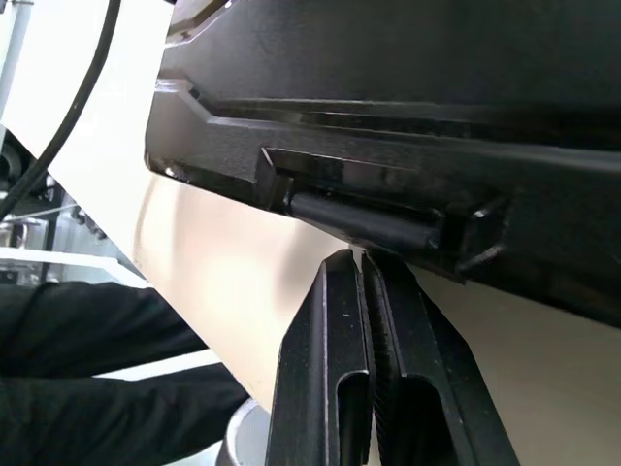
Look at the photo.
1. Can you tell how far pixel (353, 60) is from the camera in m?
0.07 m.
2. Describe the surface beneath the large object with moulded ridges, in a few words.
A plain, pale tabletop.
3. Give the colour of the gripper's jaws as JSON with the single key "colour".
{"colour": "black"}
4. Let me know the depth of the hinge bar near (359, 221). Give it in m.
0.07 m.
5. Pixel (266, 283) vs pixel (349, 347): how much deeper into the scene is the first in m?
0.06 m.
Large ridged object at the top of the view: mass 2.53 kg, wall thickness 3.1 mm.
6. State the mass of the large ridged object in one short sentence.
The large ridged object has a mass of 2.53 kg.
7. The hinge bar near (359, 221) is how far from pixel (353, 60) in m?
0.03 m.
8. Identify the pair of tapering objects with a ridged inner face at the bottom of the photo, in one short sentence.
They are the jaws of a gripper.
